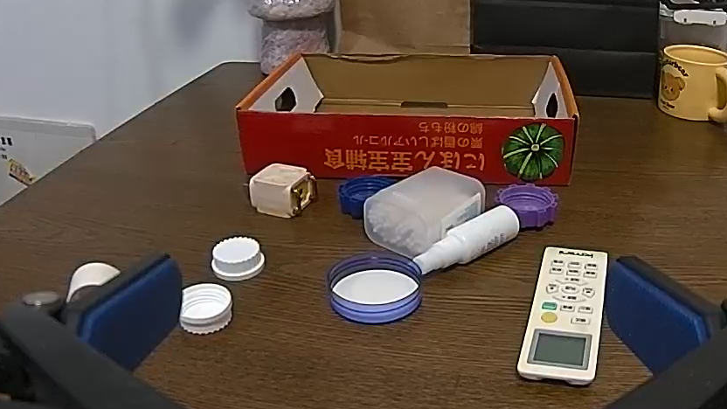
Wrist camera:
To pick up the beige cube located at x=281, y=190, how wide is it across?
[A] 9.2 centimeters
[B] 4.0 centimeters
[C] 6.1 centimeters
C
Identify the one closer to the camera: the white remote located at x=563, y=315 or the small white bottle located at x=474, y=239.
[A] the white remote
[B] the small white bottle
A
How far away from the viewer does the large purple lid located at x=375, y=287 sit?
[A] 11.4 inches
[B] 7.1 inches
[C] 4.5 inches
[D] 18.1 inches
D
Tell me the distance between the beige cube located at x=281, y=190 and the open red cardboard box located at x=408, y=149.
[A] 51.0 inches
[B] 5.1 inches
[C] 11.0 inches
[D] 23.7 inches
B
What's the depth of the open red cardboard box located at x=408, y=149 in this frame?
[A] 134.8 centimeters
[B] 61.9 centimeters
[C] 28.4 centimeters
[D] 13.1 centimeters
B
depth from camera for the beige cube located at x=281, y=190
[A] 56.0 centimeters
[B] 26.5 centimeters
A
